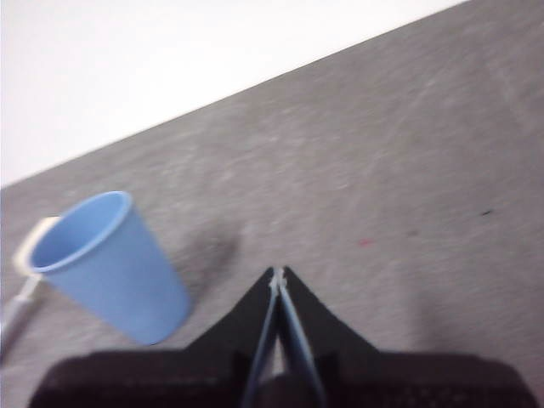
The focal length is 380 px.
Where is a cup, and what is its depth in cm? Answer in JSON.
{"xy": [100, 255], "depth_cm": 25.0}
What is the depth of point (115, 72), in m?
0.739
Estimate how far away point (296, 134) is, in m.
0.503
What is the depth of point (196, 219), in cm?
43.5
